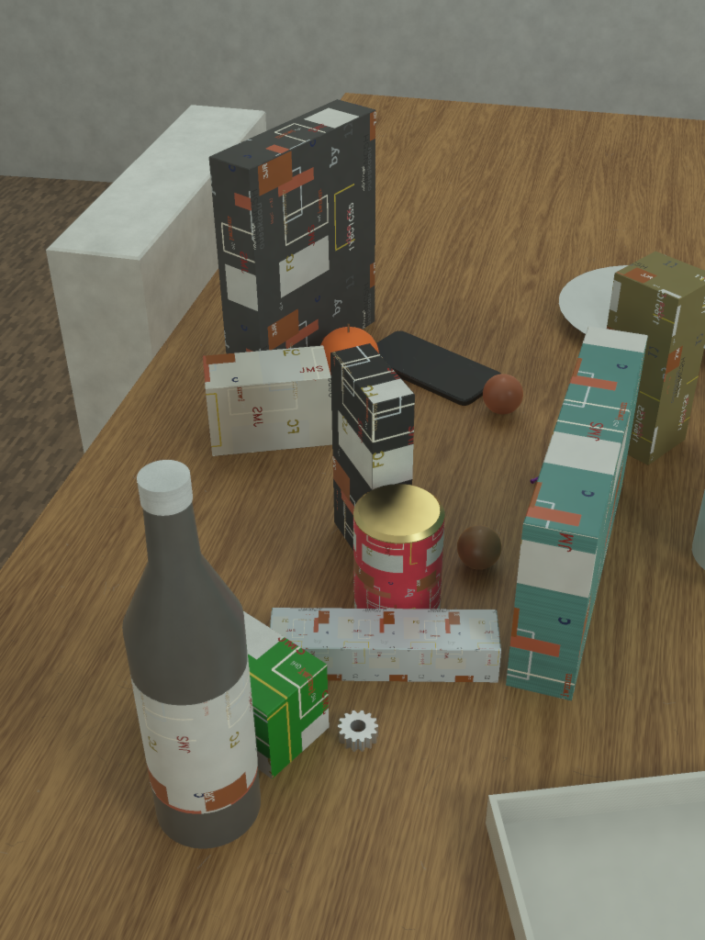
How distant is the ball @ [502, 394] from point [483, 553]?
about 247 millimeters
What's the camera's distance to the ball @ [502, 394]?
about 1193 millimeters
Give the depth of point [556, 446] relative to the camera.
about 886 millimeters
